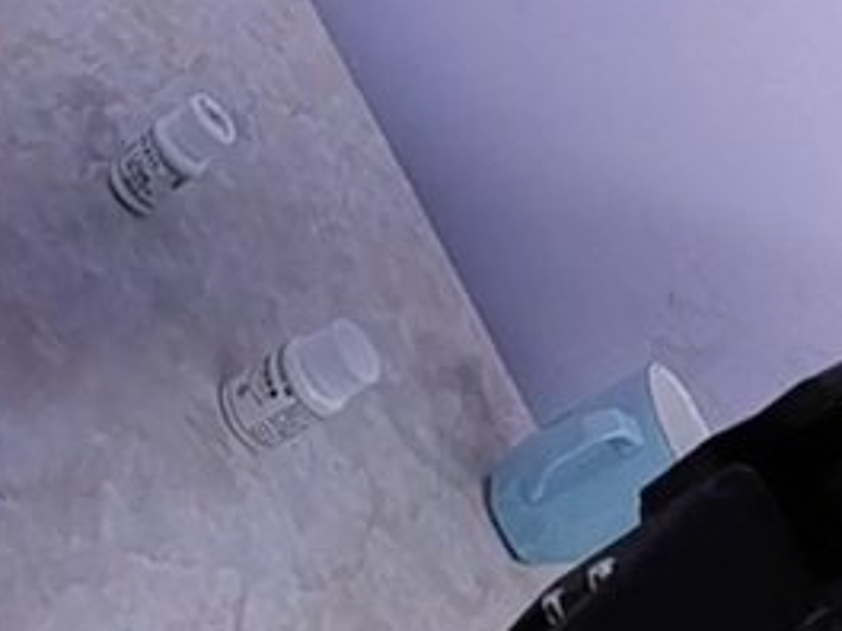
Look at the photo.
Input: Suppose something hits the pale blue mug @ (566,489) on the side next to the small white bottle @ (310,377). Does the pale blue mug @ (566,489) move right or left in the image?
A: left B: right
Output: B
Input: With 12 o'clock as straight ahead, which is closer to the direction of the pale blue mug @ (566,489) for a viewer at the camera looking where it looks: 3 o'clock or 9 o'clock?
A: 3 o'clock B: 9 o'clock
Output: A
